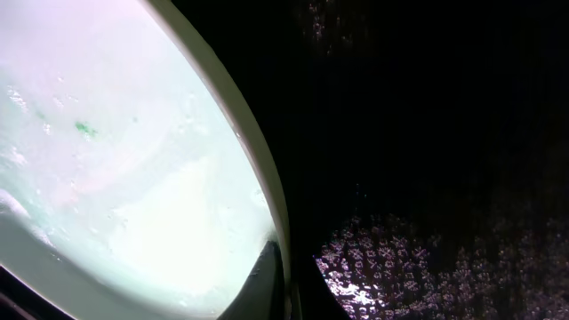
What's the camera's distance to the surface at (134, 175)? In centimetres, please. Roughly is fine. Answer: 11 centimetres.
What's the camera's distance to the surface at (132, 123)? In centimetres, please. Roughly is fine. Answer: 9 centimetres.
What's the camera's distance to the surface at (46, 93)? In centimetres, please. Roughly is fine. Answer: 10 centimetres.
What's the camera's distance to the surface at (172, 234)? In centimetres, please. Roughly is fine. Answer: 12 centimetres.
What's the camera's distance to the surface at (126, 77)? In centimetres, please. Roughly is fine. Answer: 9 centimetres.
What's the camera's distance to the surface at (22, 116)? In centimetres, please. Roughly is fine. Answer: 11 centimetres.
